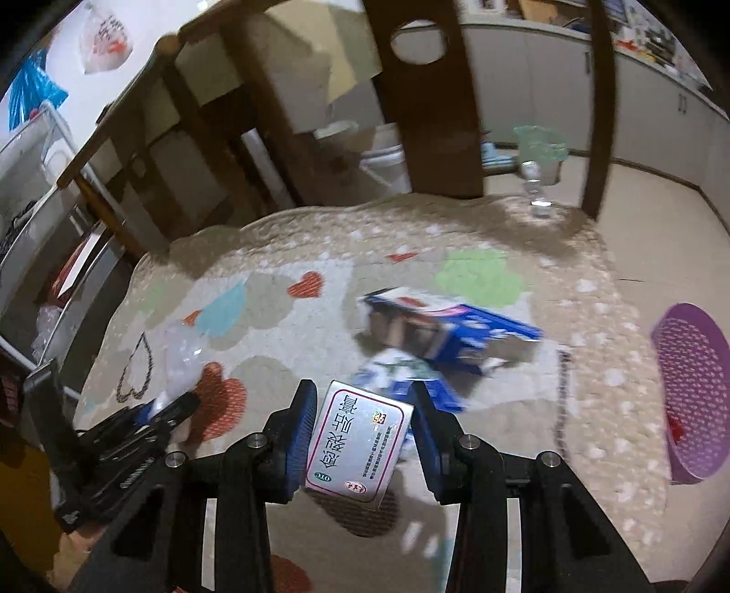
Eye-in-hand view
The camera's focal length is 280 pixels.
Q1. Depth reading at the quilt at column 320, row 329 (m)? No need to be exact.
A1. 0.27 m

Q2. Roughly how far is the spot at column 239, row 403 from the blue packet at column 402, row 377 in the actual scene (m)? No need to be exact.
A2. 0.16 m

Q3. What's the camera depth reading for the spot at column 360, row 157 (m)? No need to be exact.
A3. 0.76 m

